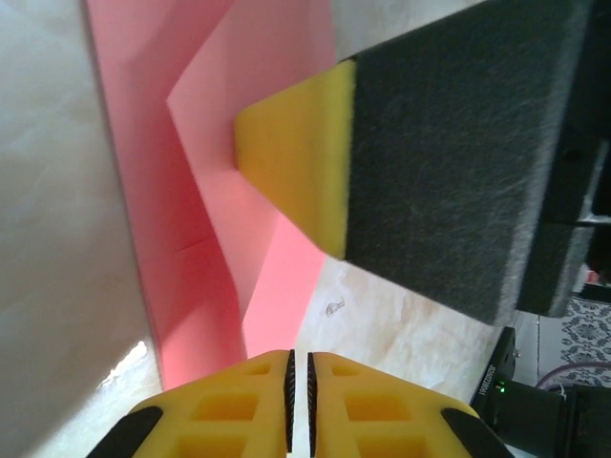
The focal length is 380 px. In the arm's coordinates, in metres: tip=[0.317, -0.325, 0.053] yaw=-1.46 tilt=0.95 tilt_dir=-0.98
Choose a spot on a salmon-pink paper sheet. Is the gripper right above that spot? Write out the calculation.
Salmon-pink paper sheet: at (230, 271)
Spot straight below the gripper: (209, 336)
Offset right in the image ~ 0.008 m
Offset up in the image ~ 0.020 m
Image right, in the arm's axes = (cos(yaw), sin(yaw)) = (cos(-1.46), sin(-1.46)) = (0.111, -0.994)
Image up, in the arm's axes = (-sin(yaw), cos(yaw)) = (0.994, 0.111)
Move = offset right * image right + offset up * image up = 0.008 * (0.111, -0.994) + 0.020 * (0.994, 0.111) = (0.021, -0.006) m
Target = tip + move = (0.317, -0.325) + (0.021, -0.006) = (0.338, -0.331) m
Distance to move = sqrt(0.021**2 + (-0.006)**2) = 0.022 m
Lined up (within 0.02 m)? 0.022 >= 0.02, so no
